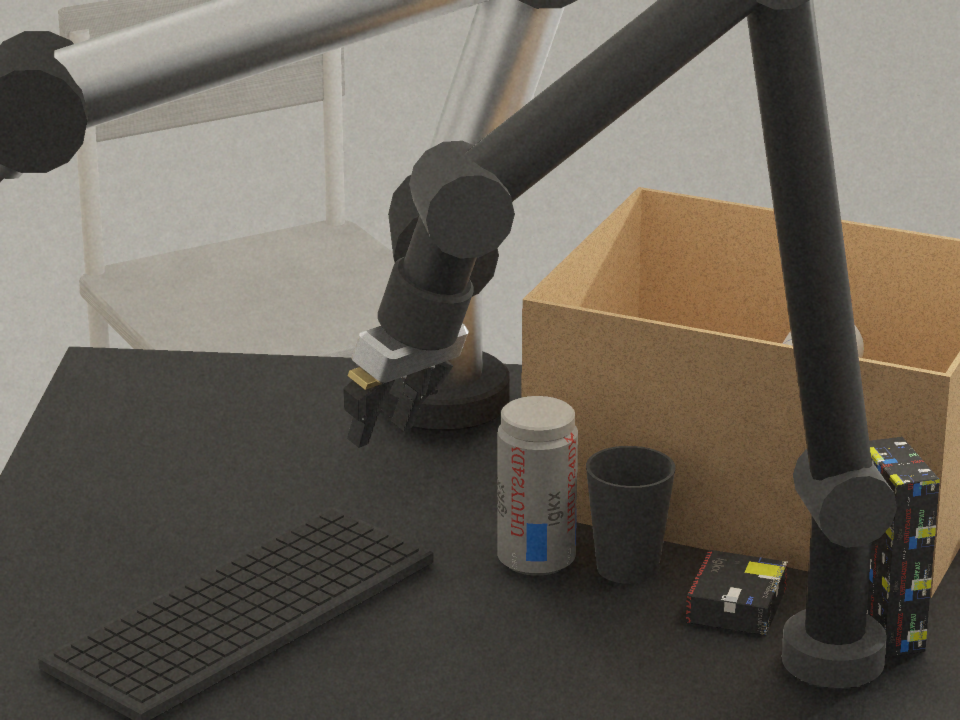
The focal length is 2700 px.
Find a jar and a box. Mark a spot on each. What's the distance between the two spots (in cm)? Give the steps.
Jar: at (537, 485), depth ≈ 240.7 cm
Box: at (904, 548), depth ≈ 228.3 cm
Difference across the image ≈ 31.1 cm
Depth difference = 240.7 - 228.3 = 12.4 cm
Straight-line distance = √(difference across the image² + depth difference²) = √(31.1² + 12.4²) = 33.5 cm
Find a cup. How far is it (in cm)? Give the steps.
Location: (629, 510)
Edges: (630, 446), (630, 583)
Size in pixels = 583 - 446 = 137 px
Physical size ≈ 12.4 cm
Distance = focal length · physical size / size in pixels = 2700 · 12.4 / 137 = 244.4 cm
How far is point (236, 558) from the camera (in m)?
2.454
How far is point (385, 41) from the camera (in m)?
6.151
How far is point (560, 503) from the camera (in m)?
2.422
